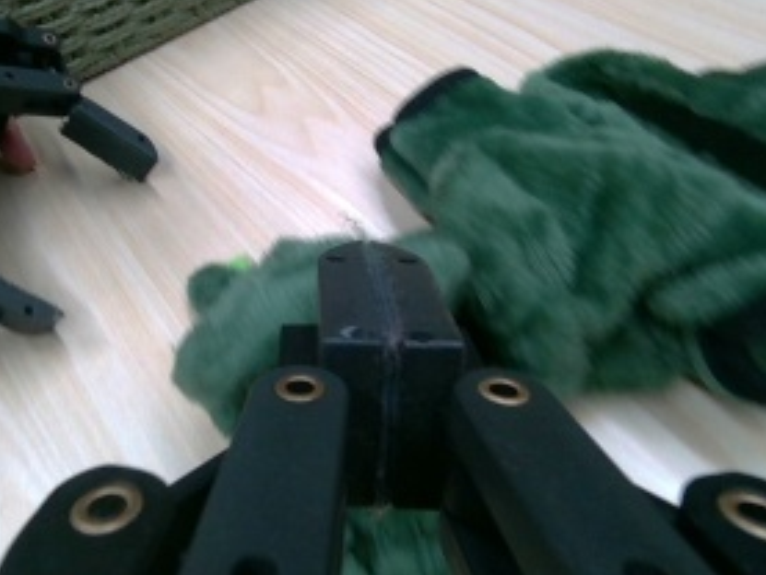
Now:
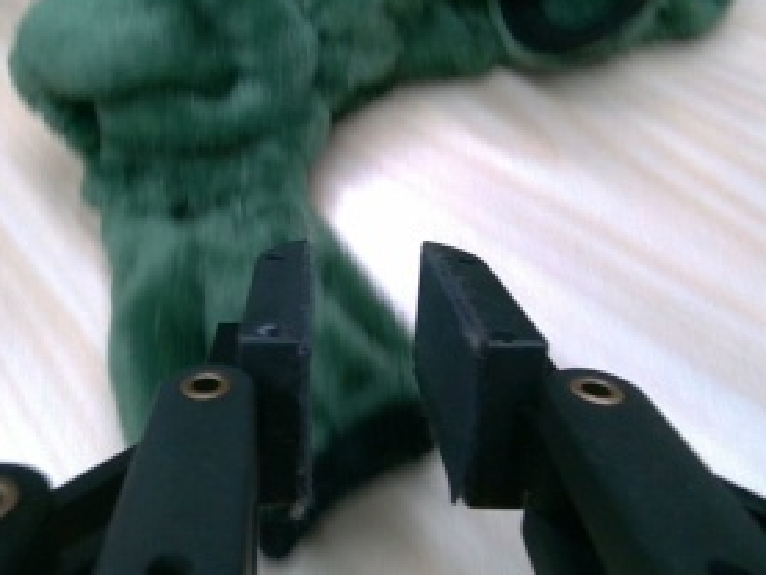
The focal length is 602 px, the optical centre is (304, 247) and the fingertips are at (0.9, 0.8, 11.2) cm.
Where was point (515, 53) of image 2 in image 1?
[712, 385]
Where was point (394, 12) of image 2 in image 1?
[591, 343]
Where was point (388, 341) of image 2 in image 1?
out of view
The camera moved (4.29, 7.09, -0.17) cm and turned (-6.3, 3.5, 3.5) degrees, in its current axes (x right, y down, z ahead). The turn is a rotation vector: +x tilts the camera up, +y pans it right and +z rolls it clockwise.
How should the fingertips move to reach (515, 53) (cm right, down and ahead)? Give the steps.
In image 1: (712, 385)
Lens distortion: small
Without the rotation = (712, 385) rotated by (6.3, -3.5, -3.5) degrees = (660, 290)
Parallax in y = 290 - 53 = 237 px
Pixels from centre = 290 - 247 = 43 px
Depth = (focal length × move down - pixels from centre × move ahead) / parallax = (602 × 7.09 - 43 × (-0.17)) / 237 = (4268.18 - (-7.31)) / 237 = 4275.49 / 237 = 18.0 cm
Right of the camera = (x - centre x) × depth / focal length = (515 - 304) × 18.0 / 602 = 6.3 cm
Down from the camera = (y - centre y) × depth / focal length = (53 - 247) × 18.0 / 602 = -5.8 cm
From the fingertips = (right, down, depth) - fingertips = (6.3, -5.8, 18.0) - (0.9, 0.8, 11.2) = (5.4, -6.6, 6.8) cm
Is that point where the fingertips would close? no
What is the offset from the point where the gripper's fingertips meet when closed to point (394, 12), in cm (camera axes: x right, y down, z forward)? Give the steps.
In image 1: (591, 343)
Lens distortion: small
Without the rotation = (591, 343) rotated by (6.3, -3.5, -3.5) degrees = (548, 259)
Parallax in y = 259 - 12 = 247 px
Pixels from centre = 259 - 247 = 12 px
Depth = (focal length × move down - pixels from centre × move ahead) / parallax = (602 × 7.09 - 12 × (-0.17)) / 247 = (4268.18 - (-2.04)) / 247 = 4270.22 / 247 = 17.3 cm
Right of the camera = (x - centre x) × depth / focal length = (394 - 304) × 17.3 / 602 = 2.6 cm
Down from the camera = (y - centre y) × depth / focal length = (12 - 247) × 17.3 / 602 = -6.8 cm
From the fingertips = (right, down, depth) - fingertips = (2.6, -6.8, 17.3) - (0.9, 0.8, 11.2) = (1.7, -7.6, 6.1) cm
Is that point where the fingertips would close? no
